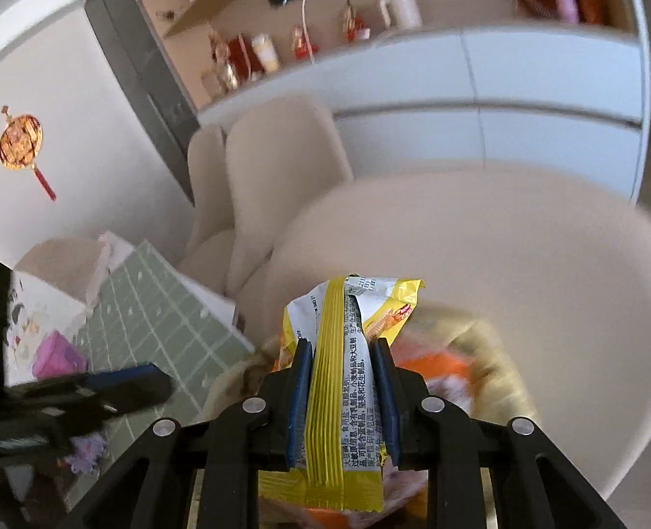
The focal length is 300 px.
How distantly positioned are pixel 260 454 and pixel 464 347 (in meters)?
0.161

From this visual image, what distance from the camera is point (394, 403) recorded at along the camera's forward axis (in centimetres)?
8.0

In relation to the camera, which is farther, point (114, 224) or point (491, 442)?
point (114, 224)

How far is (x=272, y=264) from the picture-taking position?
0.257 metres

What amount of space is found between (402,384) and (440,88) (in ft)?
2.395

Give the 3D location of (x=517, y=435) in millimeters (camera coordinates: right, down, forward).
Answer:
(50, 45, 57)

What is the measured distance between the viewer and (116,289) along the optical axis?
0.549 m

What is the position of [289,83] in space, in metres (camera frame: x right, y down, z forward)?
(-0.124, -0.584, 0.841)

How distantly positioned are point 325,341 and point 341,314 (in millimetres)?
14

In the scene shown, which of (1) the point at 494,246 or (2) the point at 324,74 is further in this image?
(2) the point at 324,74

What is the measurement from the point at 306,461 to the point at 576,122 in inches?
29.59

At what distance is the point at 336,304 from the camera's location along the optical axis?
12.8cm

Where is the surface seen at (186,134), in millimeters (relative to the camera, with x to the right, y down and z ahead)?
(-803, -747, 1474)

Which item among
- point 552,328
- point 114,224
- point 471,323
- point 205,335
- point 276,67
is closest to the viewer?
point 552,328

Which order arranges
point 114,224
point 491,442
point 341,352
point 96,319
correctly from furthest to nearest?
point 114,224, point 96,319, point 341,352, point 491,442

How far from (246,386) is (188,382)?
110 millimetres

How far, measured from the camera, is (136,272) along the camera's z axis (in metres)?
0.555

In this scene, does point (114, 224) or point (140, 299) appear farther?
point (114, 224)

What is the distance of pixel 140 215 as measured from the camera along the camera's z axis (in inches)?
75.11

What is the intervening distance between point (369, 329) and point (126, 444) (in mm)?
334

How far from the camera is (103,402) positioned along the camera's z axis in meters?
0.102

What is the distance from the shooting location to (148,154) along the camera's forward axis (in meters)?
1.832

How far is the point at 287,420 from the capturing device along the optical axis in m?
0.072
